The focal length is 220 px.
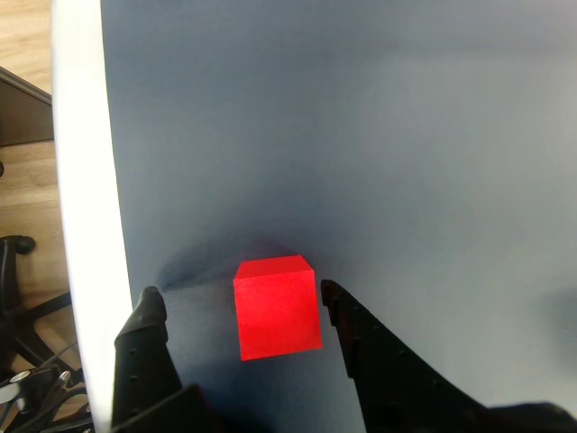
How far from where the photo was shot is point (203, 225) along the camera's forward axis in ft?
0.525

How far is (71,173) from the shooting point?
15.6cm

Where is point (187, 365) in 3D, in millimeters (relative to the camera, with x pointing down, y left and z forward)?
(110, 69, 163)

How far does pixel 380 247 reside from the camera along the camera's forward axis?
164 millimetres

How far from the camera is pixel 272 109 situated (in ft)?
0.520

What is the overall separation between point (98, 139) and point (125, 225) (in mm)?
64

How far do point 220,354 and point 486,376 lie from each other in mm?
207

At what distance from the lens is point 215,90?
157 millimetres

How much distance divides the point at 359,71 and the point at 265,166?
3.78 inches

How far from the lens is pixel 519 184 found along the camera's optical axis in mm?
165

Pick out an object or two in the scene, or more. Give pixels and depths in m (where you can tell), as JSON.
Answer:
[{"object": "dark worktop", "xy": [361, 134], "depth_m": 0.161}, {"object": "red cube", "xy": [275, 307]}]

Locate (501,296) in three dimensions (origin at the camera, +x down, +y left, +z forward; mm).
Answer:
(61, -168, 168)

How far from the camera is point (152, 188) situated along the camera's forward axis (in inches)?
6.22

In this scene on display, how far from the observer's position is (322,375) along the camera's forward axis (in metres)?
0.166

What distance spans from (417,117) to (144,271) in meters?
0.227
